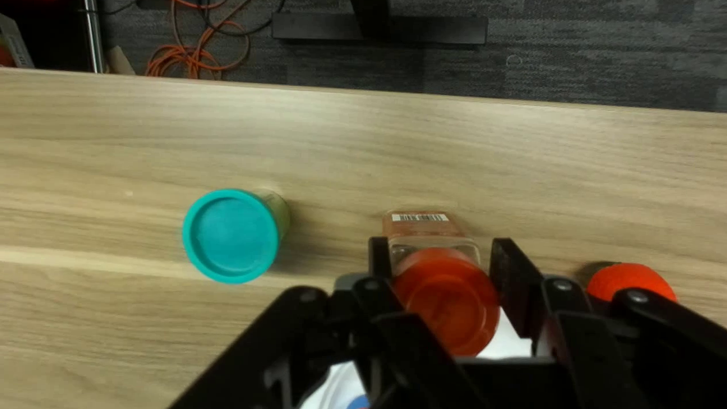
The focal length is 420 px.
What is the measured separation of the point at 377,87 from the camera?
1.303 m

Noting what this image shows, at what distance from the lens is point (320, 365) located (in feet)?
0.384

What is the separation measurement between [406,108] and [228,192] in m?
0.115

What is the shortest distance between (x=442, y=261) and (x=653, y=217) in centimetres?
17.5

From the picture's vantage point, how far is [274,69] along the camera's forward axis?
133.2cm

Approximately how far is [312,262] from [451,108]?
131mm

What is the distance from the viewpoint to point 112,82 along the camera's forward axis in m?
0.268

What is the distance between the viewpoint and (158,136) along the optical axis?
27.1cm

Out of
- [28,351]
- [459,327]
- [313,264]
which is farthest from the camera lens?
[28,351]

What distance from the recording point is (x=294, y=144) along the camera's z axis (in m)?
0.265

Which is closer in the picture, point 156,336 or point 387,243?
point 387,243

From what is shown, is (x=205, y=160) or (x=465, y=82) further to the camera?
(x=465, y=82)

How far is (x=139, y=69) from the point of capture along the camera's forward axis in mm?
1362

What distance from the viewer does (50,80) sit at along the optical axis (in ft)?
0.890

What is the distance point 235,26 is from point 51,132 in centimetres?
116.7

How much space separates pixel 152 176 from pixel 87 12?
1305 millimetres

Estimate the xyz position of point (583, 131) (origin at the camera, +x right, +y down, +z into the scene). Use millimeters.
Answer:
(130, -43, 248)

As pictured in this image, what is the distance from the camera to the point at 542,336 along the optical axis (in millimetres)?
116

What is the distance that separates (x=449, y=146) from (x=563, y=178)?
71mm

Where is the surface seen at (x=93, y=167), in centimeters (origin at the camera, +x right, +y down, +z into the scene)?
(-17.7, -2.4, 27.8)

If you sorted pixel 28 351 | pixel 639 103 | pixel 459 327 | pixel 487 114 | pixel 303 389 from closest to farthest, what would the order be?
pixel 303 389 < pixel 459 327 < pixel 487 114 < pixel 28 351 < pixel 639 103

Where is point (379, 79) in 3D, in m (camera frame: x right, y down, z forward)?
(0.050, -0.384, 1.301)

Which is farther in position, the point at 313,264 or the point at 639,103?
the point at 639,103
